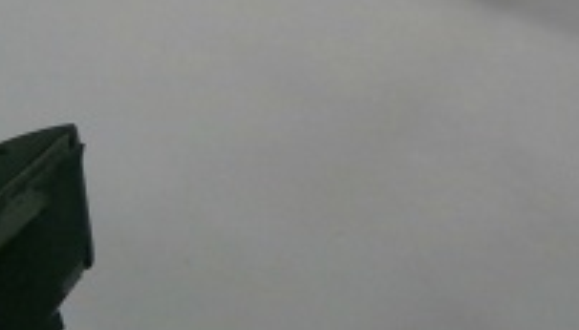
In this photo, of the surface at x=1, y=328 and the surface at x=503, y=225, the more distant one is the surface at x=503, y=225.
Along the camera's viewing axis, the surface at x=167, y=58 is 0.233 m out.
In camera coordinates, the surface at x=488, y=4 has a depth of 0.240 m.
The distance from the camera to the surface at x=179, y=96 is 0.222 m.
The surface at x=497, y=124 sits 0.206 m from the camera.
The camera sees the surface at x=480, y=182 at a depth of 0.194 m.
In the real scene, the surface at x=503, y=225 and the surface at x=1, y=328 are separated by 0.149 m, point to point.
